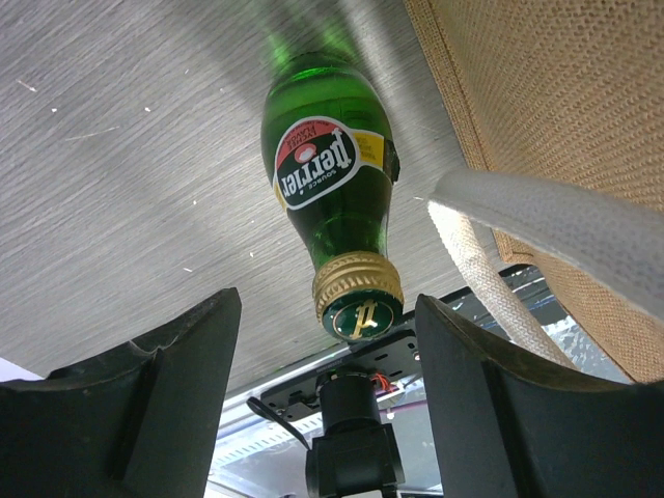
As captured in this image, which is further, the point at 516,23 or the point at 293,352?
the point at 293,352

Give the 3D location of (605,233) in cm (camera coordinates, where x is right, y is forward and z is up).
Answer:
(5.2, 7.7, 0.3)

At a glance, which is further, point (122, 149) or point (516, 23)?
point (122, 149)

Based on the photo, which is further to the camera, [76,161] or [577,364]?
[577,364]

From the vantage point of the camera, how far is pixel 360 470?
342 millimetres

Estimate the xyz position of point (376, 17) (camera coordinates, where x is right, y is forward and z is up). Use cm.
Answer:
(2.6, 23.8, 13.7)

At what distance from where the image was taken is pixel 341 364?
17.62 inches

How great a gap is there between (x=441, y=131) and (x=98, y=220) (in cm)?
26.2

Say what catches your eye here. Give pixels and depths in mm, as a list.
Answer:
- green Perrier bottle (332, 171): 152 mm

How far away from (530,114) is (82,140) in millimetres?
264

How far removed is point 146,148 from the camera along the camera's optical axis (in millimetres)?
273

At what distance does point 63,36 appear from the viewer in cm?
22.5

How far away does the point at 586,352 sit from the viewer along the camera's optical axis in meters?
0.488

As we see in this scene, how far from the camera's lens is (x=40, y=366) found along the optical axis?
0.403 metres

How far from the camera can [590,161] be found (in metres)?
0.152

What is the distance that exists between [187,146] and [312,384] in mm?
306

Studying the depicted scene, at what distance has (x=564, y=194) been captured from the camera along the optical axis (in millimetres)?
90

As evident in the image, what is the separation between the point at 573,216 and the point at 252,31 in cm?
21.5
